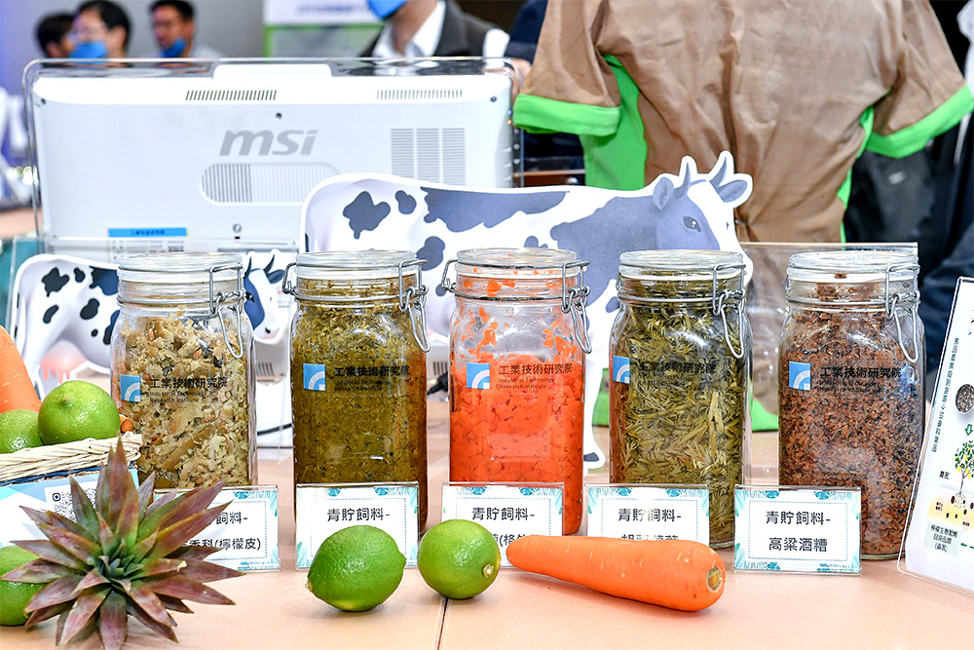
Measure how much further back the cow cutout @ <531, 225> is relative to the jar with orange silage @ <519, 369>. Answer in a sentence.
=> It's 0.209 m deeper.
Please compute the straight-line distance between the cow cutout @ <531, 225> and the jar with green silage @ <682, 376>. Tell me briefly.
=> Just about 0.273 m.
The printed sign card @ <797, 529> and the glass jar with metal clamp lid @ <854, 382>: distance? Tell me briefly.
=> roughly 0.113 m
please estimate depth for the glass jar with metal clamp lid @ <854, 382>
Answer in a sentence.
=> That's 1.082 m.
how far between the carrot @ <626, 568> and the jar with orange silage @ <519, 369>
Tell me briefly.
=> Just about 0.164 m.
